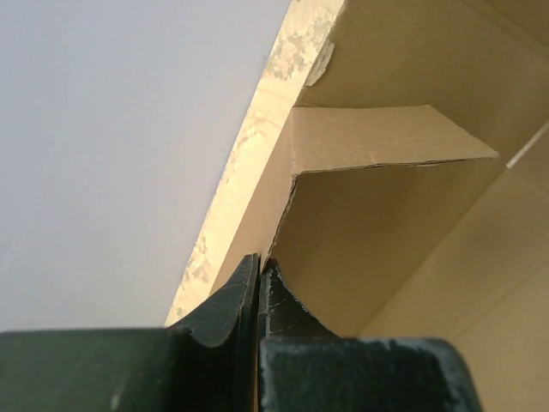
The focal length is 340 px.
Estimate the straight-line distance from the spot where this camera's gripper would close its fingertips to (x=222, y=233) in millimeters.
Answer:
378

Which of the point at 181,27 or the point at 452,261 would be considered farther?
the point at 181,27

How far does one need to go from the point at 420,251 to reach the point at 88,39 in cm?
41.7

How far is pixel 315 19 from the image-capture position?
52.5 cm

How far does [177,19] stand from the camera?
1.446 ft

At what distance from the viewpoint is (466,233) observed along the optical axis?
27.9 cm

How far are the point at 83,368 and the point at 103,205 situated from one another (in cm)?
45.2

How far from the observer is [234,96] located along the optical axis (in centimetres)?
53.8

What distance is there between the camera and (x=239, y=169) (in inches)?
20.98

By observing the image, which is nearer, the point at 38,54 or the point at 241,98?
the point at 38,54

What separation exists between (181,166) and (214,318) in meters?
0.45

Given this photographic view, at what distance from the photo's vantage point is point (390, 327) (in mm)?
317

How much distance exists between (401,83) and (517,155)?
15.2 centimetres

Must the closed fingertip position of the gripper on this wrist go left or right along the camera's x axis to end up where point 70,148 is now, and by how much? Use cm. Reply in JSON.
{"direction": "left", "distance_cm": 23.6}

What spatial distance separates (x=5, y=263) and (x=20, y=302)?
0.170ft

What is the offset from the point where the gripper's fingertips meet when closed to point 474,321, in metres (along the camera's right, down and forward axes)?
(0.169, 0.069, 0.126)

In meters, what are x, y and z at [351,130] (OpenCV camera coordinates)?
(0.028, -0.031, 0.130)

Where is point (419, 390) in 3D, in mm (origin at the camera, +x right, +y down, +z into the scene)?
(13, 17, 30)

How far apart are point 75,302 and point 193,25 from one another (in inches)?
15.93

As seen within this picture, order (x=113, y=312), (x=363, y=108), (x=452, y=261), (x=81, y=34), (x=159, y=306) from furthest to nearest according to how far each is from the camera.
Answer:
(x=159, y=306) > (x=113, y=312) > (x=81, y=34) > (x=452, y=261) > (x=363, y=108)

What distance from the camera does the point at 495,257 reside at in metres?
0.26

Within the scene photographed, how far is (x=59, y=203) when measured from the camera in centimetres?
39.2

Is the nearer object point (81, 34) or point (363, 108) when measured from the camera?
point (363, 108)

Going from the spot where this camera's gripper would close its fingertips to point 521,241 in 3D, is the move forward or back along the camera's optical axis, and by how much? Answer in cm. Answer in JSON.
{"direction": "forward", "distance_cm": 10.4}

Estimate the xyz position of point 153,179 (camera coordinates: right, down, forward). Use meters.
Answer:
(-0.179, -0.041, 0.472)

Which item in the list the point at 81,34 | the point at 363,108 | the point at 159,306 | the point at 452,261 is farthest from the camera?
the point at 159,306

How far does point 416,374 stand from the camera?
0.101 feet
